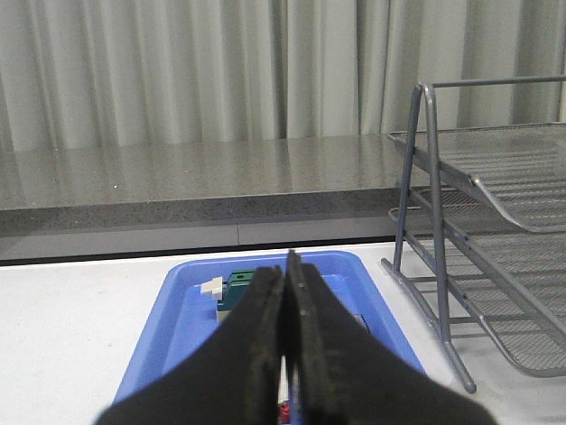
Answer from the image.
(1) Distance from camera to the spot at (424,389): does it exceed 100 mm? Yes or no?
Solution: no
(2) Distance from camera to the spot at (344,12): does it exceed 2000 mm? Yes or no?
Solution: no
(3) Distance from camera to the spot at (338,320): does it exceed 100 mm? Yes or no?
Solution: no
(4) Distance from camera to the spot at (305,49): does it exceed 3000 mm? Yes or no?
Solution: no
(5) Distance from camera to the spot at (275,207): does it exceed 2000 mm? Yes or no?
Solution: no
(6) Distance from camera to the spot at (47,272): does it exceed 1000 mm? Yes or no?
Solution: no
